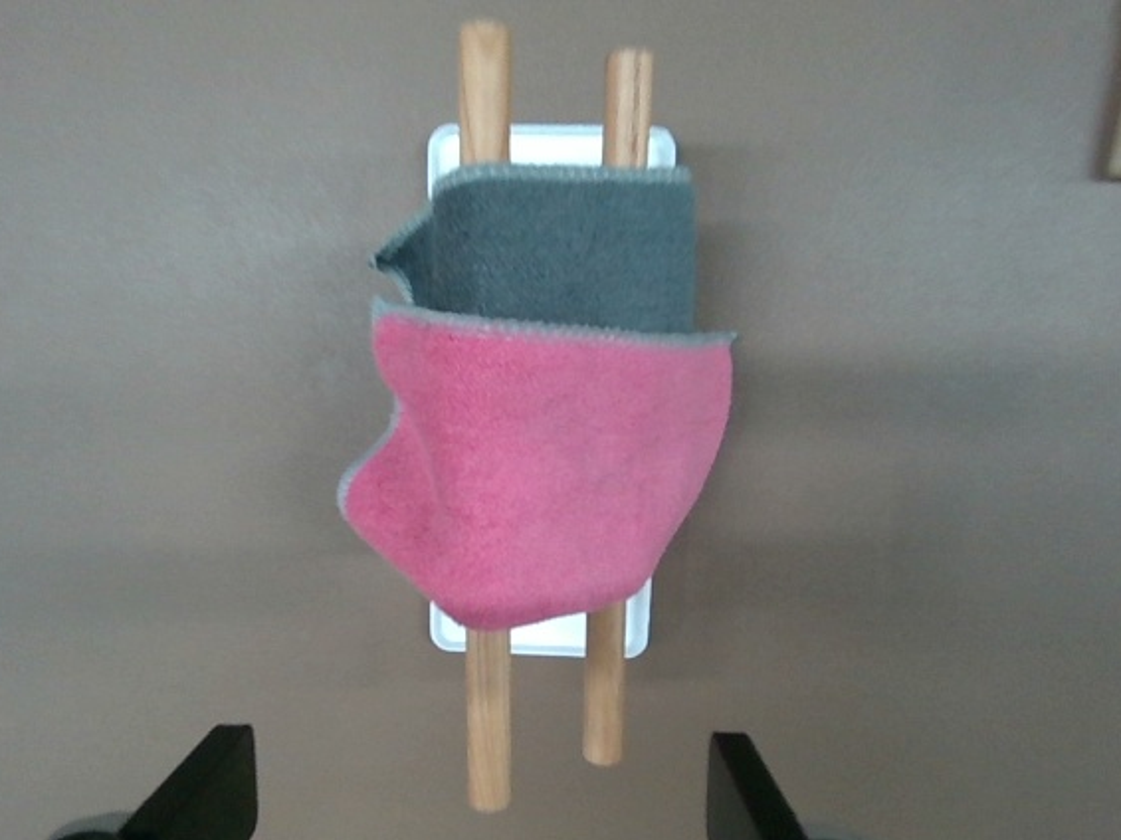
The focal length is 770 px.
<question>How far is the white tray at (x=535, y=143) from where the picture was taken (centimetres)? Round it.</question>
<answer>Looks like 33 cm.</answer>
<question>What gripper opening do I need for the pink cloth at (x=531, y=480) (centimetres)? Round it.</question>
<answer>Somewhere near 12 cm.</answer>
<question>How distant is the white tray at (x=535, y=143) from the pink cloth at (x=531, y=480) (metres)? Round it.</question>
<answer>Just about 0.18 m.</answer>
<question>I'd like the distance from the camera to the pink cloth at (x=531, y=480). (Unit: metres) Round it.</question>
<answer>Somewhere near 0.23 m.</answer>
